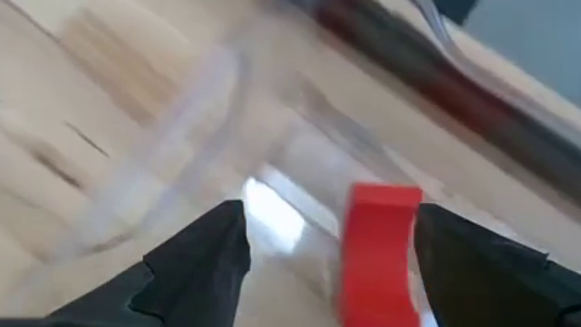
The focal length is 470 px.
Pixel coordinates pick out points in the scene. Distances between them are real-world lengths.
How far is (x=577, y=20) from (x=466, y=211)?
0.822m

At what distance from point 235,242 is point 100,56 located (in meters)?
0.194

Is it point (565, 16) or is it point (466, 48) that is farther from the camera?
point (565, 16)

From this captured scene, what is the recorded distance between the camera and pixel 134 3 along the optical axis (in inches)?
10.08

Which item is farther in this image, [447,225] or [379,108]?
[379,108]

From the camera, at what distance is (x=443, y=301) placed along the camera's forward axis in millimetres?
91

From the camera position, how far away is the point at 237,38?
251mm

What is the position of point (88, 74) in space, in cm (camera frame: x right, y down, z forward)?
(-10.8, -4.8, 24.7)

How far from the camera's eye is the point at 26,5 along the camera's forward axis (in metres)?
0.256

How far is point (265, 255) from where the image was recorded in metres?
0.224

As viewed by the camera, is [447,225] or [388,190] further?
[388,190]

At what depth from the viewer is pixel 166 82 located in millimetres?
245

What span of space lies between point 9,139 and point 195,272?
215mm

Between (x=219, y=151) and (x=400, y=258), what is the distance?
0.101 meters

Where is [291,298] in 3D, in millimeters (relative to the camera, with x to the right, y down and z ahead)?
(1, 63, 220)

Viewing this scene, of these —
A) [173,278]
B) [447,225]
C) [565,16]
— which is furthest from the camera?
[565,16]

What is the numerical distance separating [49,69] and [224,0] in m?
0.101

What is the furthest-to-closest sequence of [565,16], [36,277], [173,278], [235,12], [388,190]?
[565,16]
[235,12]
[36,277]
[388,190]
[173,278]

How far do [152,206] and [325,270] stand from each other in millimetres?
90

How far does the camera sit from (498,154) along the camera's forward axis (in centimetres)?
23.5

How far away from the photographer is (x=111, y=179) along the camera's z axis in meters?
0.234

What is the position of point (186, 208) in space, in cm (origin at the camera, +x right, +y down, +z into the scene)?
(-5.1, 2.2, 23.0)

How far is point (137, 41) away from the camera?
251 millimetres
